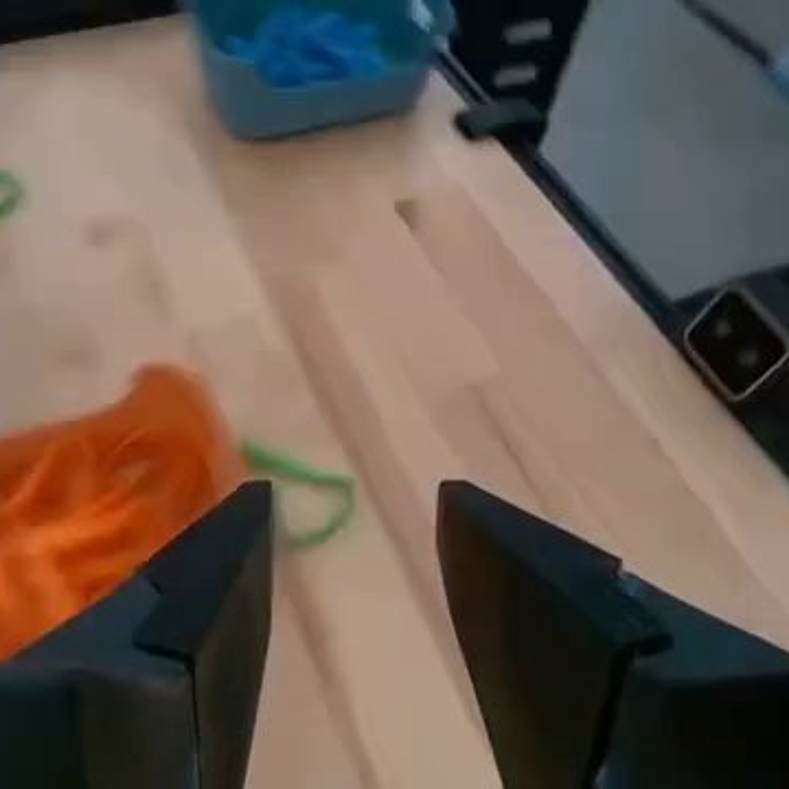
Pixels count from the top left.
- In image coordinates, is the end effector's position right of the blue basket at pixel (261, 110)?
A) No
B) Yes
- B
- Does 6.6 in of forward motion overshoot the blue basket at pixel (261, 110), in terms of where the gripper's fingertips end up?
A) No
B) Yes
- A
